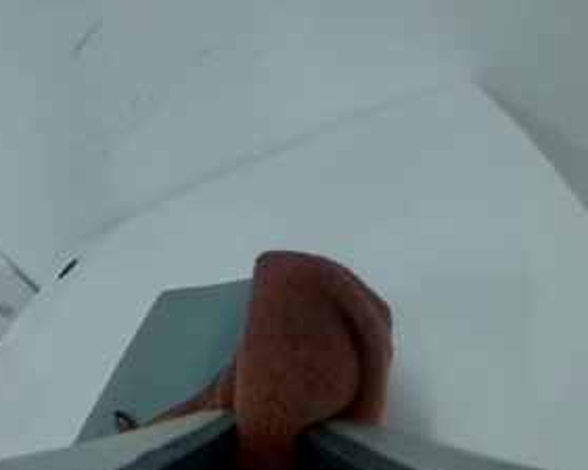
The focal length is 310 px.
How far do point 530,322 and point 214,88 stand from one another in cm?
45.9

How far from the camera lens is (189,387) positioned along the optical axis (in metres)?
0.183

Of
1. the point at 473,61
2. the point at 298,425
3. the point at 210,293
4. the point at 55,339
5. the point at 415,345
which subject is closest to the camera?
the point at 298,425

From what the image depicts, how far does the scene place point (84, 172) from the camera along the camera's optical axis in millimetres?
605

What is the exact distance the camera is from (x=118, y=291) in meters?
0.391

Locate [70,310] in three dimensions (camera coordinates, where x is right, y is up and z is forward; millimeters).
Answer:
(-370, -121, 439)

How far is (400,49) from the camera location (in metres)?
0.357

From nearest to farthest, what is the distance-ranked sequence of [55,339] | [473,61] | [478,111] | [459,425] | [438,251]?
[459,425] < [438,251] < [478,111] < [473,61] < [55,339]

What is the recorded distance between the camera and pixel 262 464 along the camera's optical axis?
85 mm

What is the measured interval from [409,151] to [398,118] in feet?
0.291

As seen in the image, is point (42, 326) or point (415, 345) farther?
point (42, 326)

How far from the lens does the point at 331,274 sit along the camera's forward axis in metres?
0.111

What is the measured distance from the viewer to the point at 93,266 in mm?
546

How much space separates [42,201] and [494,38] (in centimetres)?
102.0

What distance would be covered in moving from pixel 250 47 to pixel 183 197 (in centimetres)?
28.5

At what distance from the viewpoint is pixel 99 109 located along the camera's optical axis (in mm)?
498

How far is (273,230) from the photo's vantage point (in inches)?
12.20

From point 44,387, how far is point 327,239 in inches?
15.14

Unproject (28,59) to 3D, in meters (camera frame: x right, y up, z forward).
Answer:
(-0.496, 0.356, 0.450)

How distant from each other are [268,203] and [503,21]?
13.81 inches

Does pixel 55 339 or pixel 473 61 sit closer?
pixel 473 61

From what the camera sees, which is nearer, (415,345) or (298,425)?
(298,425)

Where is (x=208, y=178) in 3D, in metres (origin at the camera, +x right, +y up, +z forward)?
(-0.149, 0.101, 0.542)
